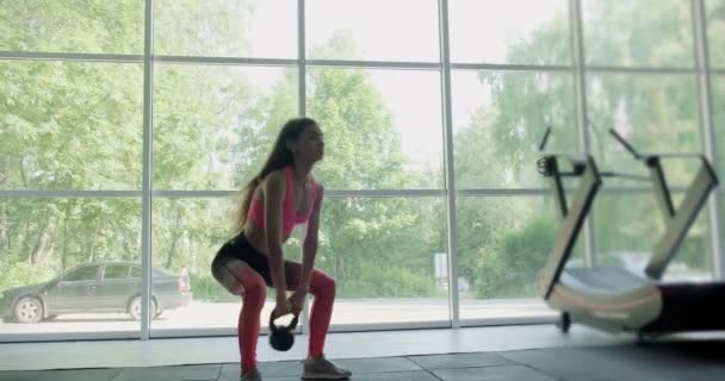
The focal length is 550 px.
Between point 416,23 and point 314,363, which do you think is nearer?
point 314,363

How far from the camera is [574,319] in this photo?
353cm

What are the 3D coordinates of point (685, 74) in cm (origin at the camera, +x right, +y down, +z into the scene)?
(278, -100, 476)

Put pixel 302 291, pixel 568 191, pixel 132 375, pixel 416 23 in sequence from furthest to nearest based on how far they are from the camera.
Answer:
pixel 416 23 → pixel 568 191 → pixel 132 375 → pixel 302 291

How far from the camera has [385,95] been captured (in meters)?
4.79

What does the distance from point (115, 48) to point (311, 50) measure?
1577 mm

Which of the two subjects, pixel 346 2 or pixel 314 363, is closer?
pixel 314 363

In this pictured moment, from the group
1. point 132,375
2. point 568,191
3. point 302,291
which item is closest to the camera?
point 302,291

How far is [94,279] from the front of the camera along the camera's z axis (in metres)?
4.24

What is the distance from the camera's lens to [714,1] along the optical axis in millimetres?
4812

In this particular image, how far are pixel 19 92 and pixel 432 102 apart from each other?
3.34 meters

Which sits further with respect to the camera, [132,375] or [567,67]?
[567,67]

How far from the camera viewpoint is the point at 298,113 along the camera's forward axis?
15.0 ft

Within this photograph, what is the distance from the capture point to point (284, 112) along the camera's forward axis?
4598 mm

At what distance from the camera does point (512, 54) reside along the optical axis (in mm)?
4941

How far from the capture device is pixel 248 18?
468 cm

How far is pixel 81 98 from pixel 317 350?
3.18m

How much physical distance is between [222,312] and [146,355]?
0.97 meters

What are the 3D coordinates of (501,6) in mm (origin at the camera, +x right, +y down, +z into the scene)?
(1277, -1693, 5078)

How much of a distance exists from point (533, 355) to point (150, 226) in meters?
3.00

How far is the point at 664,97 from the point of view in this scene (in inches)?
169

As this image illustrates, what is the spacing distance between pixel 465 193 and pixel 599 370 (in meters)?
2.39

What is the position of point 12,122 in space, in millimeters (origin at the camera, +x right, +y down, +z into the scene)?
(-2729, -535, 4309)
